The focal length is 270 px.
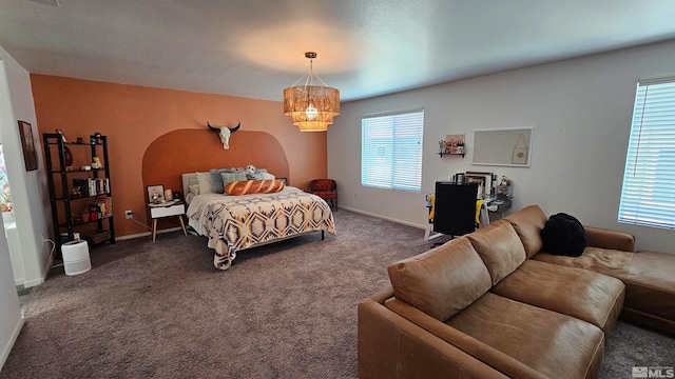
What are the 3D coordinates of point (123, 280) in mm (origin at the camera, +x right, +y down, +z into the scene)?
(-2368, 1011, 3039)

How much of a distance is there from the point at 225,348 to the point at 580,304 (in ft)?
7.93

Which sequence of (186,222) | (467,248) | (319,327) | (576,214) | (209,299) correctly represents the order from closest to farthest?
(467,248)
(319,327)
(209,299)
(576,214)
(186,222)

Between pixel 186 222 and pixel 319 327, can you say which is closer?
pixel 319 327

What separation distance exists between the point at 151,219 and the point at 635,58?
667 cm

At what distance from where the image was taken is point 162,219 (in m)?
4.74

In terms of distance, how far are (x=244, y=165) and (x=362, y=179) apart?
248cm

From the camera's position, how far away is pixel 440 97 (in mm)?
4395

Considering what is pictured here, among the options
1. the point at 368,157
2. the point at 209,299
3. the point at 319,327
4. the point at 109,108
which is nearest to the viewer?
the point at 319,327

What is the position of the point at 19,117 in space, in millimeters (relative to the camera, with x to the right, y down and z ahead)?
(-3444, -782, 2969)

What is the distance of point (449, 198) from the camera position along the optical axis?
11.0 feet

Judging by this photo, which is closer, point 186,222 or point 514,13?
point 514,13

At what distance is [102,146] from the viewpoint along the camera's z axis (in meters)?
4.03

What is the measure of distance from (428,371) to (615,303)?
5.34 feet

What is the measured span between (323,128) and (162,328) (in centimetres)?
243

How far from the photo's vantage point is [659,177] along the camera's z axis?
2.76m

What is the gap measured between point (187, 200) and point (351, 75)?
11.5 feet

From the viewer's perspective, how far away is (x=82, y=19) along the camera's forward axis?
209 cm

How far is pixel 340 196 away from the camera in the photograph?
261 inches

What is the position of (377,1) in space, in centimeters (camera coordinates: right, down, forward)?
(27, -127, 186)

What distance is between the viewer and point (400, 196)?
5207mm

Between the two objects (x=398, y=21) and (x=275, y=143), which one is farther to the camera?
(x=275, y=143)

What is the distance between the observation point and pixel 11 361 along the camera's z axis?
1.90 meters
